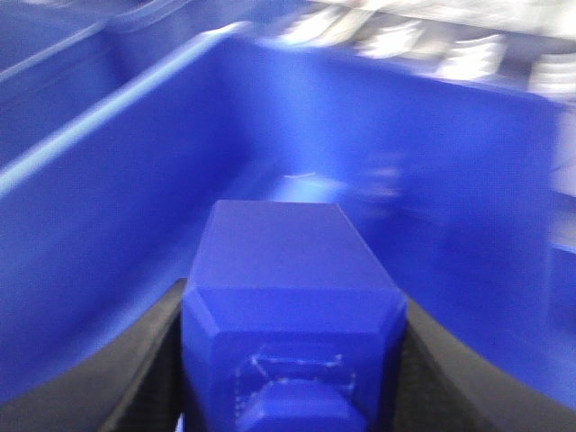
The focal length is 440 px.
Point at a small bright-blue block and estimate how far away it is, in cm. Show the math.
Location: (288, 271)
Endpoints: (182, 316), (405, 316)
Size in pixels = 405 - 182 = 223 px
Physical size ≈ 4.7 cm
Depth = focal length · physical size / size in pixels = 440 · 4.7 / 223 = 9.3 cm
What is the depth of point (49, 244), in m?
0.319
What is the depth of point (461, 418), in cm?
6.8
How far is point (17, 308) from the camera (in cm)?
31.4
